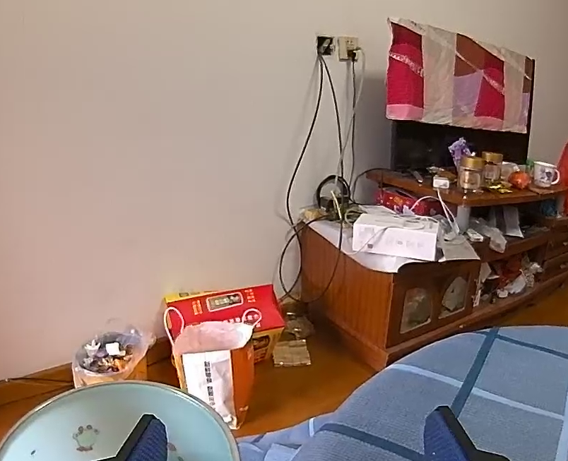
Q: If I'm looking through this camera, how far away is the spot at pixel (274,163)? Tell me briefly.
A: About 1.49 m from the camera.
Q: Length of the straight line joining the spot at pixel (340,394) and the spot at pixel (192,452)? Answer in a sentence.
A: It comes to 0.95 m.
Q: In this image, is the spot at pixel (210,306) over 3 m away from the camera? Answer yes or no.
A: no
